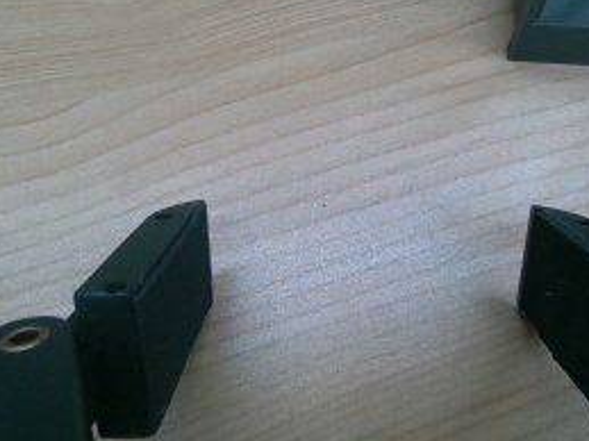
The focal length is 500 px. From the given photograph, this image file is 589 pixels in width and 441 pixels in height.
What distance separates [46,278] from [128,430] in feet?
0.18

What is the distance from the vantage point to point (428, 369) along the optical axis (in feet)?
0.34

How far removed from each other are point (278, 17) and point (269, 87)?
0.093 ft

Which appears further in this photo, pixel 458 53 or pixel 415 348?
pixel 458 53

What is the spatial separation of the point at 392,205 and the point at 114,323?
0.241 ft

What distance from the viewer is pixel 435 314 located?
0.352 ft

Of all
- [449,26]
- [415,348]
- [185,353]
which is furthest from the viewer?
[449,26]

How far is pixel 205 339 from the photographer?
10.6 cm

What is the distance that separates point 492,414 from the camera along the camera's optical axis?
9.8 cm

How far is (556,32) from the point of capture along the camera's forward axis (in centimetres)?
13.1

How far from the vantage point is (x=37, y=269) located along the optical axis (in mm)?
114

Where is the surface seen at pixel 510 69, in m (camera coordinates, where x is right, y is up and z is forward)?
(0.063, 0.044, 0.139)

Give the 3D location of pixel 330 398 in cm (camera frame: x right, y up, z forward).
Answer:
(0.7, -3.6, 10.0)

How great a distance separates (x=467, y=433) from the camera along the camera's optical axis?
97mm

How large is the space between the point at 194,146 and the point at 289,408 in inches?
2.69

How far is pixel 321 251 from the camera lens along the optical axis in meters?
0.12

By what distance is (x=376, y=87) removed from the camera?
0.14 m

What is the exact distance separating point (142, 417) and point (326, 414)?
0.04m

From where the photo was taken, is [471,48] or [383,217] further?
[471,48]

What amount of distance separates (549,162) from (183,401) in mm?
105

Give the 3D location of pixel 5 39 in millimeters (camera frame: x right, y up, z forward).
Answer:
(-84, 53, 146)

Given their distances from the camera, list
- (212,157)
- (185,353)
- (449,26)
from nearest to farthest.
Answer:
(185,353) → (212,157) → (449,26)

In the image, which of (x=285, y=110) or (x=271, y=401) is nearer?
(x=271, y=401)
